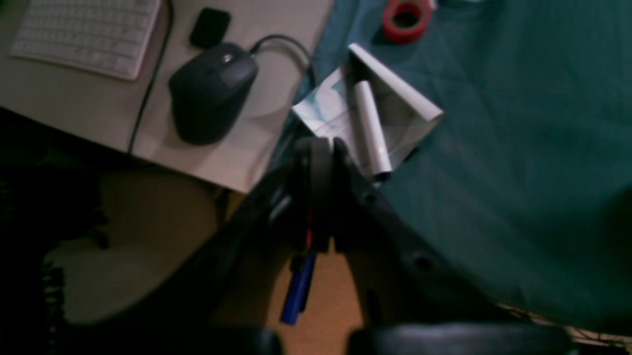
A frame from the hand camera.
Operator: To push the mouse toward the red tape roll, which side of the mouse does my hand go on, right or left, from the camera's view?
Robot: Left
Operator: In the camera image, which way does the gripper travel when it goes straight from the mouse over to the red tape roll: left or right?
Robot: Right
